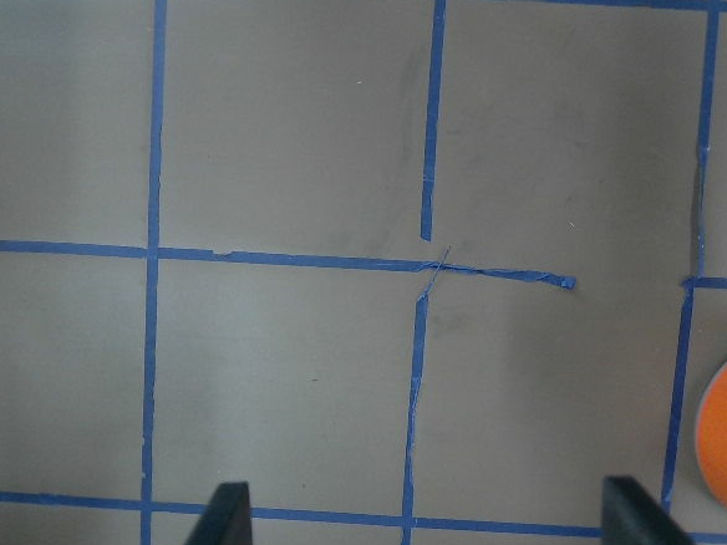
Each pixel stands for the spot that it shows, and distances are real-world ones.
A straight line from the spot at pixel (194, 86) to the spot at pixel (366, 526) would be 428 mm long.
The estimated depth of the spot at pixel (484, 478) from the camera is 526 mm.
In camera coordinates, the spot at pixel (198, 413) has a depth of 533 mm.
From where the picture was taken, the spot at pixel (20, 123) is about 523 mm away.
